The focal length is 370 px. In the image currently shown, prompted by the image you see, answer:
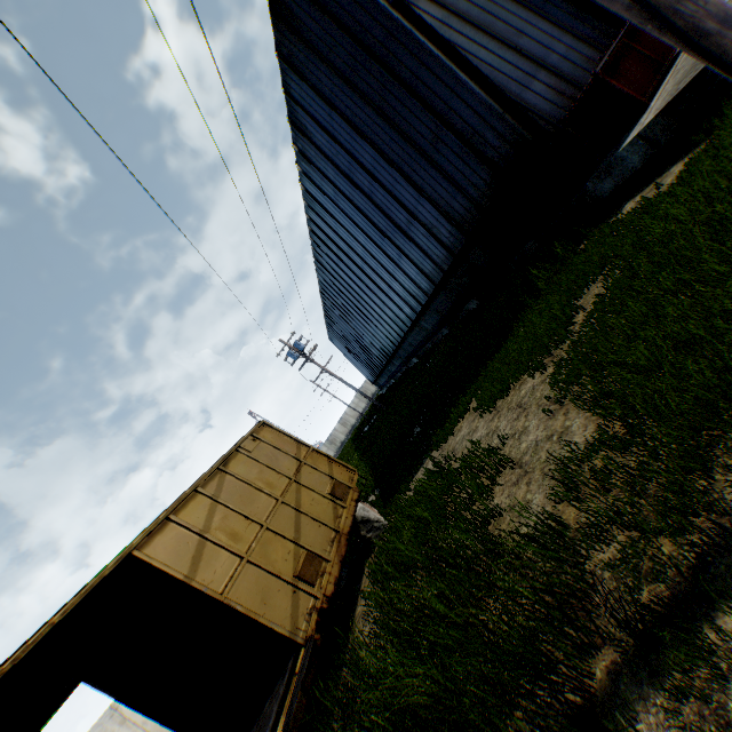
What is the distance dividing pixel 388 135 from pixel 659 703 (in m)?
13.6

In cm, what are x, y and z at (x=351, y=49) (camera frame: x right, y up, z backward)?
(-41, 897, -1038)

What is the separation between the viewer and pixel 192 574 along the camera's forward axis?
5.84m

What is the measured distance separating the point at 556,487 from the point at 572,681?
5.16ft

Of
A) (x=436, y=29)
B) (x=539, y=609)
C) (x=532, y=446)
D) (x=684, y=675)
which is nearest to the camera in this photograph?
(x=684, y=675)

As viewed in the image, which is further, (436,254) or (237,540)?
(436,254)

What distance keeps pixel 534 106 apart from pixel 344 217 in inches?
459

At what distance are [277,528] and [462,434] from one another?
14.2 feet

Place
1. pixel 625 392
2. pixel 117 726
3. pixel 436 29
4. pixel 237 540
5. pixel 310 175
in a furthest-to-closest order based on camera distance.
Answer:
pixel 310 175 → pixel 117 726 → pixel 436 29 → pixel 237 540 → pixel 625 392

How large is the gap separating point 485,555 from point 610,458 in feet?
5.58

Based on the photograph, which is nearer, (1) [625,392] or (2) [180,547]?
(1) [625,392]

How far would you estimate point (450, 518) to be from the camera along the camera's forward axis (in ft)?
17.8

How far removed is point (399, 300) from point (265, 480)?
15.3m

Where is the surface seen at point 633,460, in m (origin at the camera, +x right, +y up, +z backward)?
(2.24, -0.79, -3.07)

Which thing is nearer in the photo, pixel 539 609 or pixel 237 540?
pixel 539 609

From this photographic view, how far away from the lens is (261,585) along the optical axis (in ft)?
20.4

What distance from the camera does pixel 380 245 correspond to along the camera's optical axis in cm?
1822

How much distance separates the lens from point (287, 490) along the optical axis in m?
8.52

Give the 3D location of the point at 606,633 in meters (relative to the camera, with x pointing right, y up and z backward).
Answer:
(1.57, -1.74, -2.39)

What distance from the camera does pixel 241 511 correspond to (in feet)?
24.1

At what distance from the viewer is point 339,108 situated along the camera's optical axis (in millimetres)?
12758

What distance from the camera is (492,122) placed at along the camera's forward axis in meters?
8.69

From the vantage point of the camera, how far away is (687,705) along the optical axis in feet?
6.12
